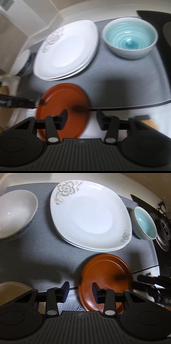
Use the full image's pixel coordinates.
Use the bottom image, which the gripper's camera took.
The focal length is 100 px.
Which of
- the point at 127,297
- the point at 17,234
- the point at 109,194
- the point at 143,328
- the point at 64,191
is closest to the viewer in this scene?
the point at 143,328

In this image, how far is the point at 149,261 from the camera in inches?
11.05

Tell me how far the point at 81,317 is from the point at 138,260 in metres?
0.26

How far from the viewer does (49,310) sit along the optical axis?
6.1 centimetres

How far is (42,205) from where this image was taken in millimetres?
196

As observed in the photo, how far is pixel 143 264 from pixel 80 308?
223 mm

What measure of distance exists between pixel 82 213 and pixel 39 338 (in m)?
0.25

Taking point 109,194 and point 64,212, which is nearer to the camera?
point 64,212

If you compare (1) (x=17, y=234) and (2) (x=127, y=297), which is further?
(1) (x=17, y=234)

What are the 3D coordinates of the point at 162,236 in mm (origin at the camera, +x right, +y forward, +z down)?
(358, 345, -103)

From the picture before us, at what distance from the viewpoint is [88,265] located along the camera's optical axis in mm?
198

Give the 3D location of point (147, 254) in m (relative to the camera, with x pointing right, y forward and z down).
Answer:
(0.207, 0.283, -0.014)

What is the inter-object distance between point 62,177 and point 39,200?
149 millimetres

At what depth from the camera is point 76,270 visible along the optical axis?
0.19 m

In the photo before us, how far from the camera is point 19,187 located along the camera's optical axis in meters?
0.17

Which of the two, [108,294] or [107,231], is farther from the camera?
[107,231]

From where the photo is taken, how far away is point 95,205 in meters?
0.25

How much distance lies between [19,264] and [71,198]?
0.20m

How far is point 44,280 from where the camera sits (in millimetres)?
169

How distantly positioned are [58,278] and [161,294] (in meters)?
0.20

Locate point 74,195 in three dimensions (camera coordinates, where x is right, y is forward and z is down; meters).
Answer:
(-0.027, 0.224, -0.169)

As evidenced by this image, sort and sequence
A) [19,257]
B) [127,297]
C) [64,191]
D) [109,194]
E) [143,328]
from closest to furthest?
[143,328] < [127,297] < [19,257] < [64,191] < [109,194]

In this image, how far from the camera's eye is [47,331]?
0.04 meters
